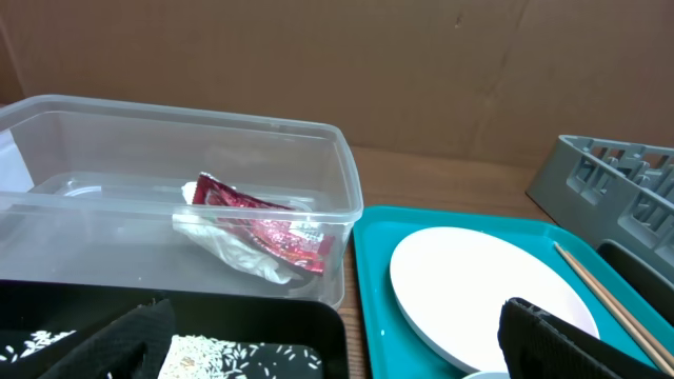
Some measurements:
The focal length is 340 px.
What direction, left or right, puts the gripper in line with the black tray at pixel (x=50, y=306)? left
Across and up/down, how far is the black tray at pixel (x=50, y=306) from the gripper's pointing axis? 0.200 metres to the left; 0.104 metres down
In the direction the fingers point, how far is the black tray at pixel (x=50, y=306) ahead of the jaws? around 0.104 metres
